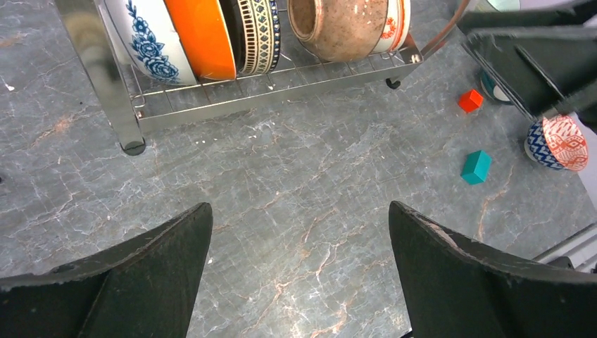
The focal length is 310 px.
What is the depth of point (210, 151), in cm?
34.8
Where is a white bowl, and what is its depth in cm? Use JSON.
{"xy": [139, 17], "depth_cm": 22.3}
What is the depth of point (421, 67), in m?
0.521
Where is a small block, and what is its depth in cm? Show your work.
Position in the image: (475, 170)
Edges: (471, 184), (482, 151)
Size in pixels = √((482 - 471)² + (184 - 151)²) = 35 px
True size ≈ 5.6 cm
Distance from the camera = focal length × true size / size in pixels = 310 × 5.6 / 35 = 49.6 cm
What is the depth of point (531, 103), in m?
0.226
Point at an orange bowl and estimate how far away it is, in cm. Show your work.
Position in the image: (196, 14)
Edges: (182, 45), (227, 30)
Size in pixels = √((227 - 182)² + (45 - 30)²) = 47 px
True size ≈ 3.8 cm
Distance from the camera = focal length × true size / size in pixels = 310 × 3.8 / 47 = 25.1 cm
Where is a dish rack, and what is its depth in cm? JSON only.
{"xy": [148, 105], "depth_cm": 33.5}
